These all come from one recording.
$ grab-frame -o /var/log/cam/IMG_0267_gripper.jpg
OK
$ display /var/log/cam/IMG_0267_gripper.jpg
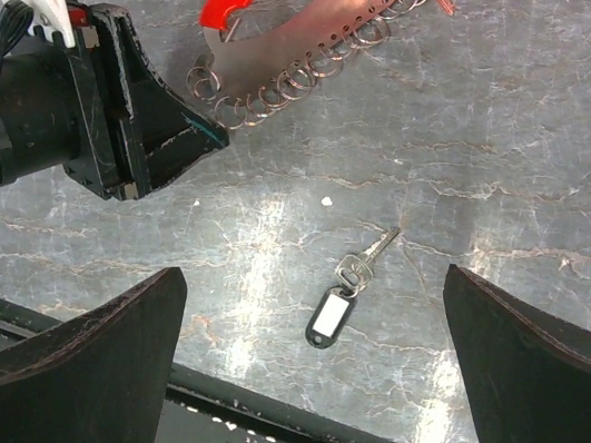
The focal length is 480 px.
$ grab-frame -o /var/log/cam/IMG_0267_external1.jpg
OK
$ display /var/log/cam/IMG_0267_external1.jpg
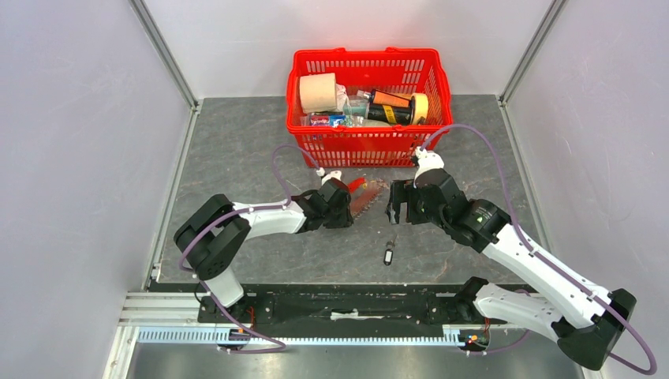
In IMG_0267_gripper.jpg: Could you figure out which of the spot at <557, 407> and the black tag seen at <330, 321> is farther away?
The black tag seen at <330, 321>.
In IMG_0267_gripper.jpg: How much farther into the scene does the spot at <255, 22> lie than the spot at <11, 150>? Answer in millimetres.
Roughly 116 mm.
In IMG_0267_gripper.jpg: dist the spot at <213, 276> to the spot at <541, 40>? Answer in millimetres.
Roughly 273 mm.
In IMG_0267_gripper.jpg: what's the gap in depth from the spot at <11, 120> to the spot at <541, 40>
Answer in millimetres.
Roughly 69 mm.
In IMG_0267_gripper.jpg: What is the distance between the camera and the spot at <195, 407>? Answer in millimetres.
Roughly 370 mm.
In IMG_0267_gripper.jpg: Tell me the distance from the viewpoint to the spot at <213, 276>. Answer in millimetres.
Roughly 360 mm.
